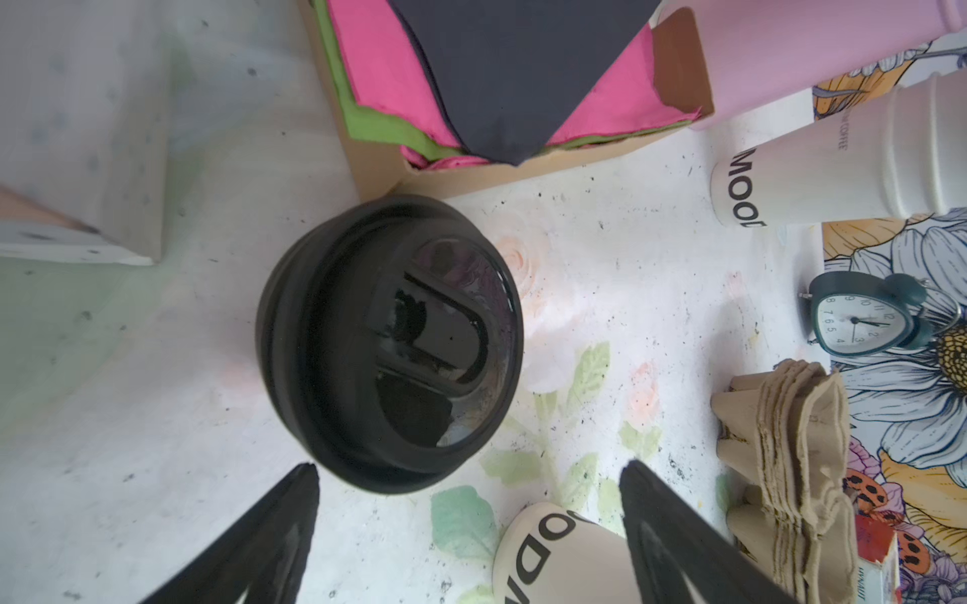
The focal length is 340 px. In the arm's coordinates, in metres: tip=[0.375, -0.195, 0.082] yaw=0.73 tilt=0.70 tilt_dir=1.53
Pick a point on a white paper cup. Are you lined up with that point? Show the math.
White paper cup: at (874, 162)
Going straight down, the gripper lands at: (451, 463)
Error right in the picture: about 0.296 m
Error up in the picture: about 0.131 m
Picture right, in the arm's axes = (cos(yaw), sin(yaw)) = (cos(0.73), sin(0.73)) = (0.745, 0.667)
Picture up, in the arm's axes = (-sin(yaw), cos(yaw)) = (-0.667, 0.745)
Move = error right * picture right + error up * picture up = 0.296 * (0.745, 0.667) + 0.131 * (-0.667, 0.745) = (0.133, 0.295) m
New position = tip + move = (0.375, -0.195) + (0.133, 0.295) = (0.508, 0.100) m
Length of the move = sqrt(0.133^2 + 0.295^2) = 0.324 m
Lined up (within 0.02 m)? 0.324 >= 0.02, so no
